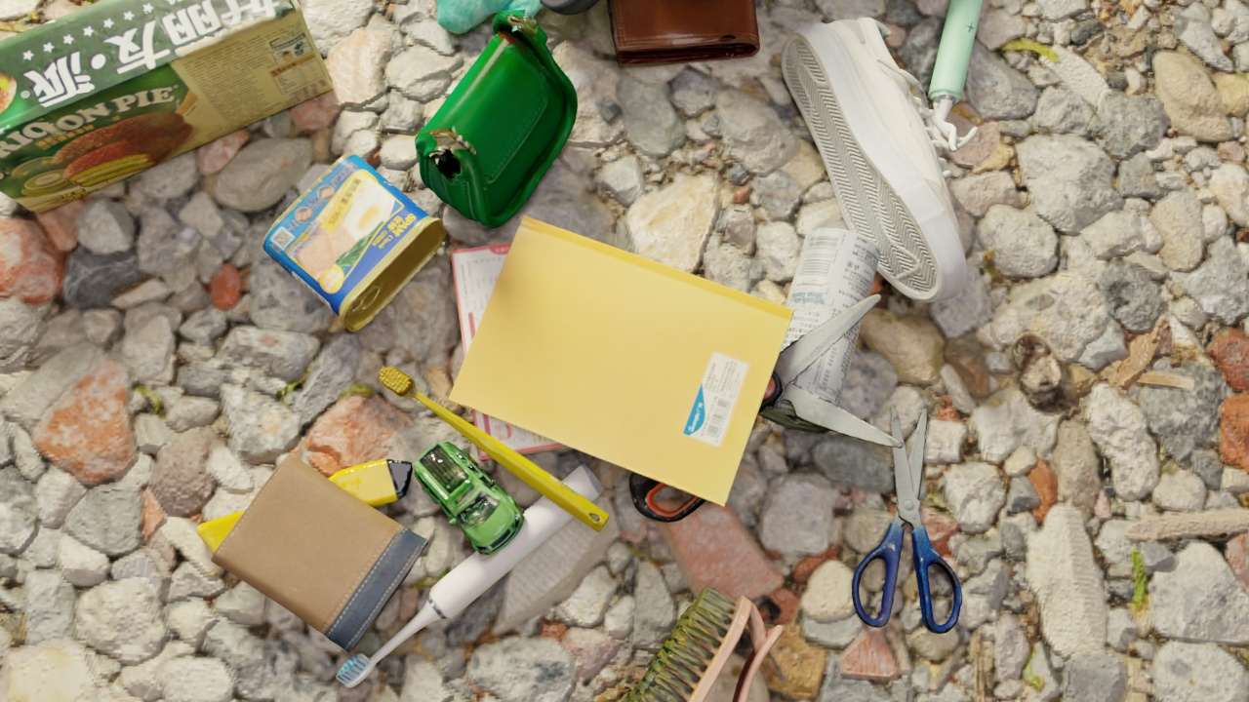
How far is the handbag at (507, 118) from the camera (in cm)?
64.0
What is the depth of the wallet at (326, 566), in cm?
60.7
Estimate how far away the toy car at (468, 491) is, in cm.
62.4
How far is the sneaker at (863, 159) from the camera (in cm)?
68.7
